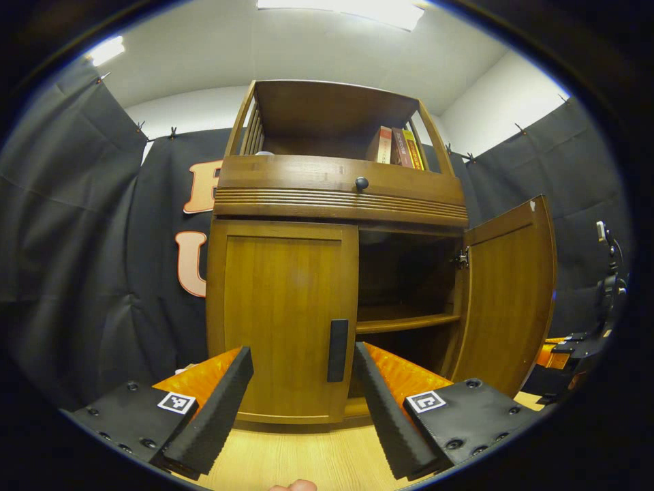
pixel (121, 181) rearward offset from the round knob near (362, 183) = 24.6 centimeters.
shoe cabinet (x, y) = (336, 198)
